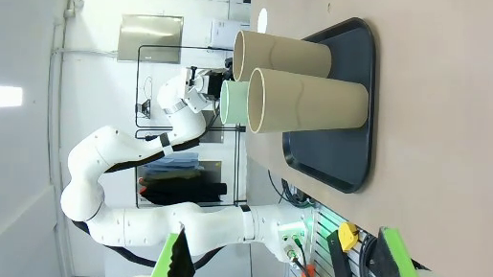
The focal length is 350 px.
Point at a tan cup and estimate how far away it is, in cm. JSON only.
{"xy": [256, 50], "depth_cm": 55.2}
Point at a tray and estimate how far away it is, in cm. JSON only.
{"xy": [334, 156], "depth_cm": 57.6}
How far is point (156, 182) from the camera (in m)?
4.014
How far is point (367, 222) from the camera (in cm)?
47.8
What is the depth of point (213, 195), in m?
4.220
